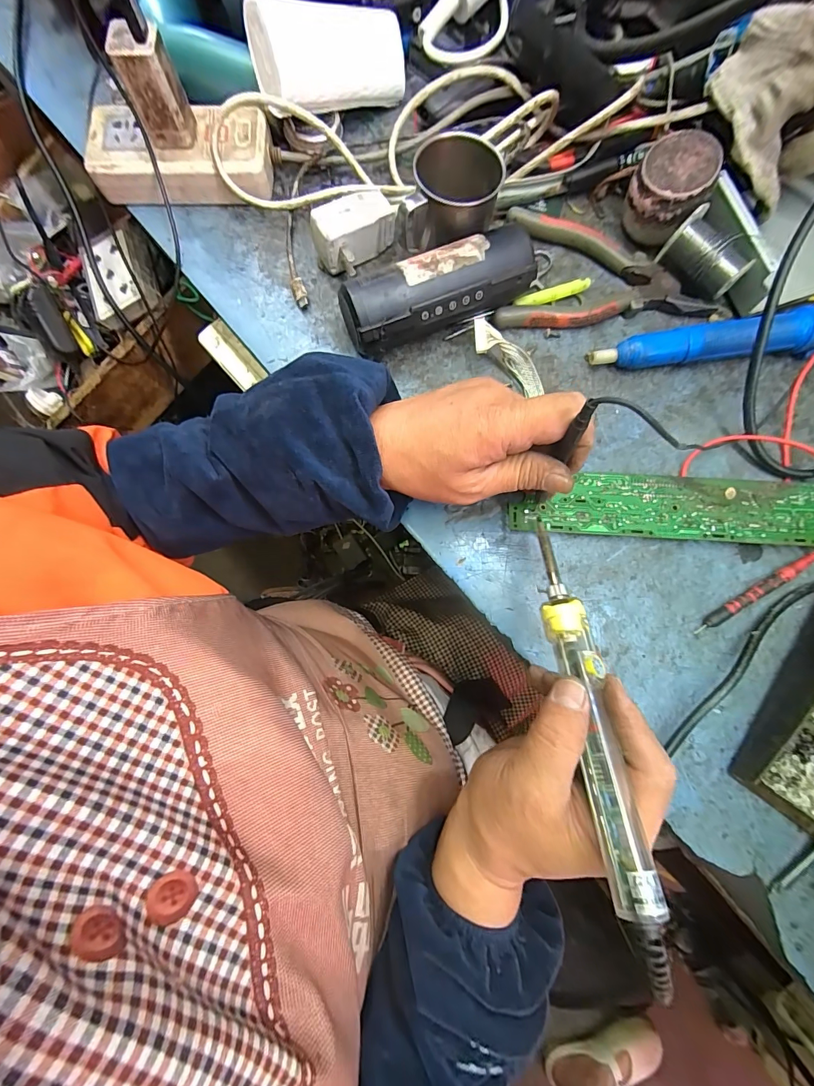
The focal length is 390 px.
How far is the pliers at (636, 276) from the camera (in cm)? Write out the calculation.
Edge pixels: (506, 215), (717, 312)
Real size parallel to the image plane: about 20.1 cm
Size in pixels = sqrt((717 - 506)^2 + (312 - 215)^2) = 232 px
Distance from the camera = focal length * real size / size in pixels = 390 * 20.1 / 232 = 33.8 cm
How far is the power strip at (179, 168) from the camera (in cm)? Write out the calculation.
Edge pixels: (83, 154), (271, 154)
Real size parallel to the image plane: about 16.3 cm
Size in pixels = 271 - 83 = 188 px
Distance from the camera = focal length * real size / size in pixels = 390 * 16.3 / 188 = 33.8 cm
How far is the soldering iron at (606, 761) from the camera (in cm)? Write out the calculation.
Edge pixels: (539, 520), (666, 1005)
Real size parallel to the image plane: about 27.5 cm
Size in pixels = sqrt((666 - 539)^2 + (1005 - 520)^2) = 501 px
Distance from the camera = focal length * real size / size in pixels = 390 * 27.5 / 501 = 21.4 cm
